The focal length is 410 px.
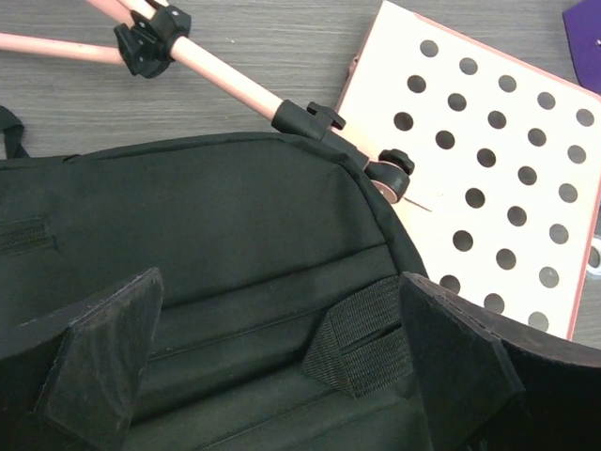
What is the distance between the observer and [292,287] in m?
0.240

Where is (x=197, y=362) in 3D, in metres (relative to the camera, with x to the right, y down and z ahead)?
(-0.058, 0.076, 0.224)

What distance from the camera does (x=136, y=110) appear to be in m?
0.374

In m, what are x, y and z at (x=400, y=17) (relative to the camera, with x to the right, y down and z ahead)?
(0.099, -0.207, 0.405)

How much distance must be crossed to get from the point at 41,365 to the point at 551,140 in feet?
1.489

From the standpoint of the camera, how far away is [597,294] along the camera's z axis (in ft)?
1.464

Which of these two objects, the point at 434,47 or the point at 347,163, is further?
the point at 434,47

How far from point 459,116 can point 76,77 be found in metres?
0.363

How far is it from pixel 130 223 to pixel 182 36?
0.166m

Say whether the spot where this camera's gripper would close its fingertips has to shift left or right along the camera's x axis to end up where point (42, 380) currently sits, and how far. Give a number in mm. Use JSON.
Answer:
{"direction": "left", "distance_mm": 41}

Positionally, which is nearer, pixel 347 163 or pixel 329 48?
pixel 347 163

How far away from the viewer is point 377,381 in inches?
9.37

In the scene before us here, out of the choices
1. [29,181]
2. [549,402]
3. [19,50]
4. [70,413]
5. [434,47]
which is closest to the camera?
[549,402]

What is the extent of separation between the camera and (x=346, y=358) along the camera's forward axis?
0.236 m

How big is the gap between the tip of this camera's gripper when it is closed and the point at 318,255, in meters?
0.103

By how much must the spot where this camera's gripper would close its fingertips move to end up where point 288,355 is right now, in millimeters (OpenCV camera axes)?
(2, 57, 87)

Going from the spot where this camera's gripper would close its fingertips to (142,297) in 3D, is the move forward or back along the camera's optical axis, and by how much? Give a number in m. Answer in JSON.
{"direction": "back", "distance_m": 0.023}

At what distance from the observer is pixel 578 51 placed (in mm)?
492

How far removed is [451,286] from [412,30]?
25.1 cm

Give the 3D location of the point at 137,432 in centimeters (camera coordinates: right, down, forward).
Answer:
(-8.7, 11.0, 21.1)

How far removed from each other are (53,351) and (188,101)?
1.131 feet

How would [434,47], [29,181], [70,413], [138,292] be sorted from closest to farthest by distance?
[70,413] < [138,292] < [29,181] < [434,47]

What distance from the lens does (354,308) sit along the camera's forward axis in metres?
0.242

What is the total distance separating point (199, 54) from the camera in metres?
0.309

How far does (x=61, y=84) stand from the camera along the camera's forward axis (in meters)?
0.363

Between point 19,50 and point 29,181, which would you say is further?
point 19,50

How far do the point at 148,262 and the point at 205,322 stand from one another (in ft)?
0.155
